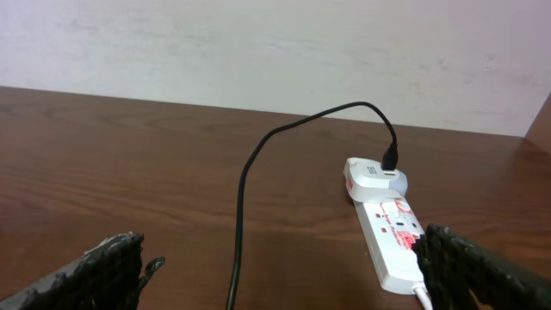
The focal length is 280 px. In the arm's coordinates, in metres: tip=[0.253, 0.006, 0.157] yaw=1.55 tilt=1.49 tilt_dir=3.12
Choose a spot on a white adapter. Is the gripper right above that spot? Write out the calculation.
White adapter: at (375, 186)
Going straight down, the gripper lands: below the picture
Offset right in the picture ≈ 0.128 m
Offset up in the picture ≈ 0.204 m
Picture right, in the arm's axes = (cos(yaw), sin(yaw)) = (cos(1.55), sin(1.55)) = (0.021, 1.000)
Picture up, in the arm's axes = (-sin(yaw), cos(yaw)) = (-1.000, 0.021)
Move = offset right × picture right + offset up × picture up = 0.128 × (0.021, 1.000) + 0.204 × (-1.000, 0.021) = (-0.201, 0.132) m
Target = tip + move = (0.253, 0.006) + (-0.201, 0.132) = (0.052, 0.138) m
Length of the move = √((-0.201)² + 0.132²) = 0.240 m
Lined up (within 0.02 m)? 0.240 ≥ 0.02, so no
